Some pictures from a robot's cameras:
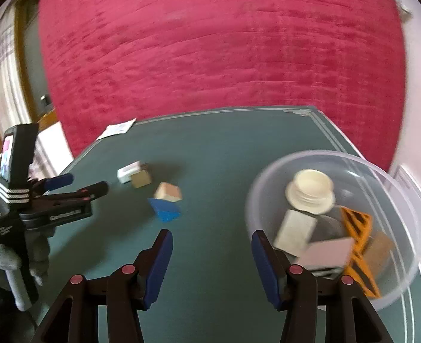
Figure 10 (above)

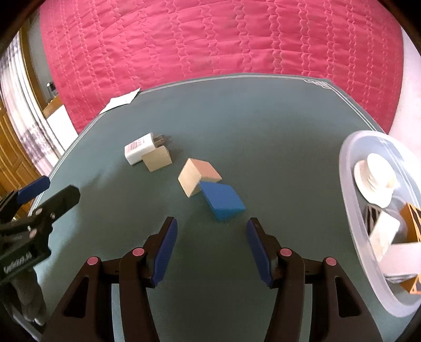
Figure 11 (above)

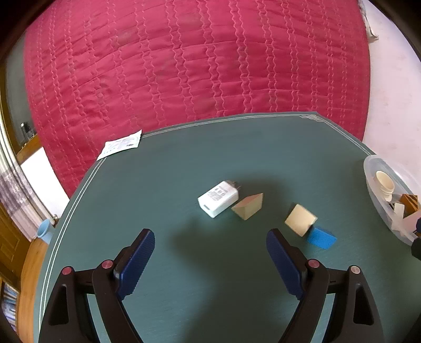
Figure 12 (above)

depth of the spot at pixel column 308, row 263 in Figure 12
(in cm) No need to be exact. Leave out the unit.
7
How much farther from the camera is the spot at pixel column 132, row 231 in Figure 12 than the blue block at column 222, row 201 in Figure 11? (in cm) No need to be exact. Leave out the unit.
7
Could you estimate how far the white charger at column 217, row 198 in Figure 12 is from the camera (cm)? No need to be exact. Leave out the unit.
20
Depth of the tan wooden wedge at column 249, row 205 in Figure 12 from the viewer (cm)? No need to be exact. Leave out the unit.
18
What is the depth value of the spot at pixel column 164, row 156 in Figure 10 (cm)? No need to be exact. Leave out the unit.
37
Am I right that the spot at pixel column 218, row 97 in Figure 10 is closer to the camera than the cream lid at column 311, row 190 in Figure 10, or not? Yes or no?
No.
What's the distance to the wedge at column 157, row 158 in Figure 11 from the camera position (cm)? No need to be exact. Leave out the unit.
18
